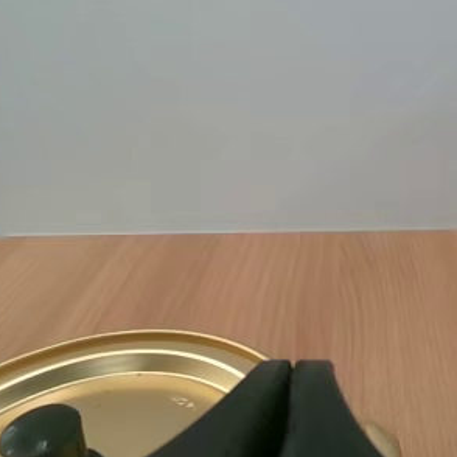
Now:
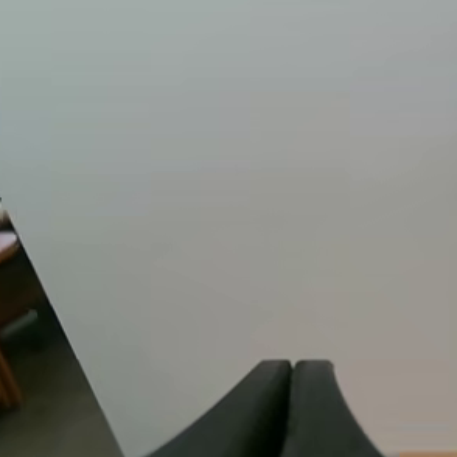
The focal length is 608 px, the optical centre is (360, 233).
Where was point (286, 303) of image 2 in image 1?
[55, 23]
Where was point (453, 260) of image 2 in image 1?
out of view
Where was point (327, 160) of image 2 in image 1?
out of view
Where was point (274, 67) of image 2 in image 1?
out of view
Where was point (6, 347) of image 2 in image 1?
out of view
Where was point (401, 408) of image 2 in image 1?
[193, 176]
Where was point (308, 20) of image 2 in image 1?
out of view
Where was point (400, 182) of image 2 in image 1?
out of view
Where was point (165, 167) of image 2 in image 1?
out of view
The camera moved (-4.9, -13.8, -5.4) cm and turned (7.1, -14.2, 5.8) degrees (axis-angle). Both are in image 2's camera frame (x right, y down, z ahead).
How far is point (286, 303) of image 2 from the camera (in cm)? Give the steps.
Match in image 1: (55, 23)
Lens distortion: small
Without the rotation = (55, 23) rotated by (-7.1, 14.2, -5.8) degrees = (218, 139)
Shift in y = 139 - 303 = -164 px
Pixels from centre = 139 - 233 = -94 px
Depth = (focal length * move down - pixels from centre * move ahead) / shift = (608 * (-13.8) - (-94) * (-5.4)) / (-164) = (-8390.4 - 507.6) / (-164) = -8898 / (-164) = 54.3 cm
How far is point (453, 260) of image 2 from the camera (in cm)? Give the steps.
Match in image 1: out of view, so can't triangulate
Depth by eye: about 48.8 cm
